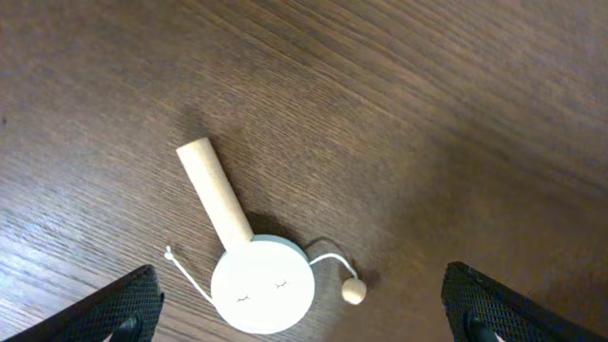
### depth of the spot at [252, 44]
approximately 15.1 centimeters

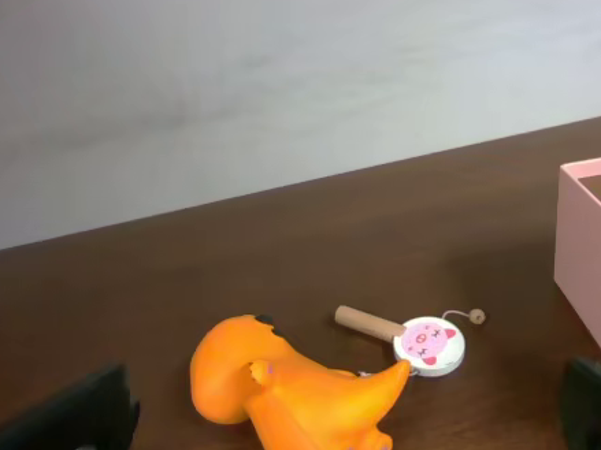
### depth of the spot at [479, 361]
approximately 29.3 centimeters

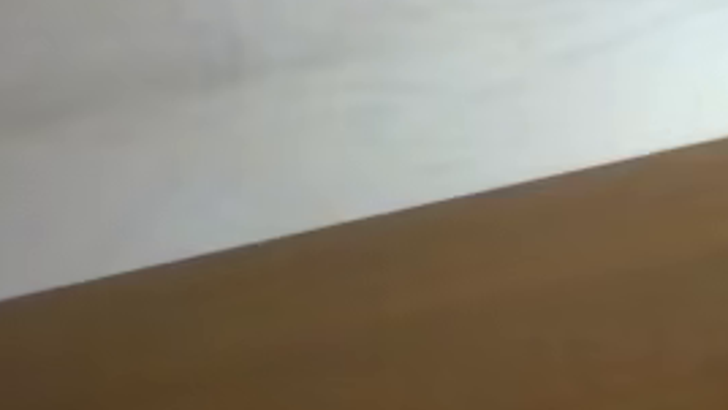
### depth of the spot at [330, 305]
approximately 54.1 centimeters

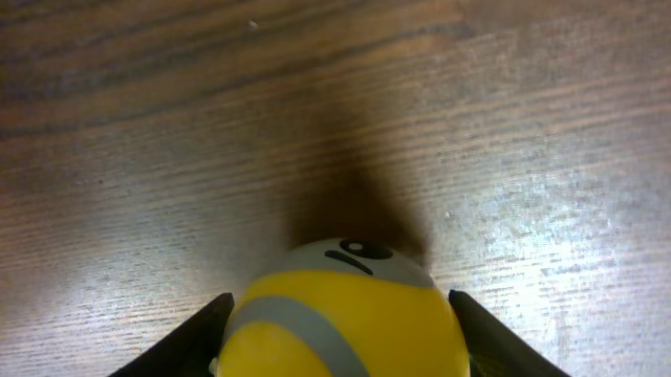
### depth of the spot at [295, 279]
approximately 7.6 centimeters

